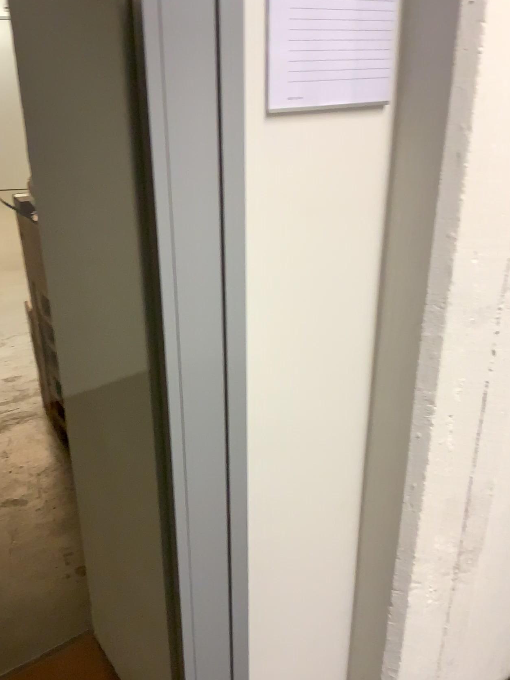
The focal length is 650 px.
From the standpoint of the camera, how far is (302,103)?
85 centimetres

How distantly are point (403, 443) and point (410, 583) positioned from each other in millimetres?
331

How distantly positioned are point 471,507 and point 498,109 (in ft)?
2.50

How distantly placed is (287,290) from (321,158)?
19 cm

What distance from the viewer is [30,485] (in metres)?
3.06

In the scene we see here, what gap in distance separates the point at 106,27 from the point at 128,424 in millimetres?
781

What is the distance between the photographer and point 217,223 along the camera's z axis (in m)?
0.85

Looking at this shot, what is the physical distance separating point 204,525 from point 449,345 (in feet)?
1.61

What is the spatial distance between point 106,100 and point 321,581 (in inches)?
38.1

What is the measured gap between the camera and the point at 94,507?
1723 millimetres

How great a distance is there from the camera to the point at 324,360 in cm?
107

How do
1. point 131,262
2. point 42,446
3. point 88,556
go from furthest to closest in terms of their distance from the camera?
point 42,446 → point 88,556 → point 131,262

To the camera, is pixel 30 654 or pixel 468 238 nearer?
pixel 468 238

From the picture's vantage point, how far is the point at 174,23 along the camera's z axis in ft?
2.38

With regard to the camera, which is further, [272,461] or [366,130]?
[272,461]

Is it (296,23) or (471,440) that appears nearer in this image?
(296,23)

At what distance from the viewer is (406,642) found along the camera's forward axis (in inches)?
53.8

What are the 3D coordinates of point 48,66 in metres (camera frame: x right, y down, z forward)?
(-0.40, -0.53, 1.27)

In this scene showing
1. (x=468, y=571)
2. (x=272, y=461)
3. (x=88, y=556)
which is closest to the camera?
(x=272, y=461)

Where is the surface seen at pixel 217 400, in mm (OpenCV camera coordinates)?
(-55, 88, 951)

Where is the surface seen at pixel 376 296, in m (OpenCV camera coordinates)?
(0.20, -0.07, 1.07)

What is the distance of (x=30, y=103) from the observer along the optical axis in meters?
1.35

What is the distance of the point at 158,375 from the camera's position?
0.91 m
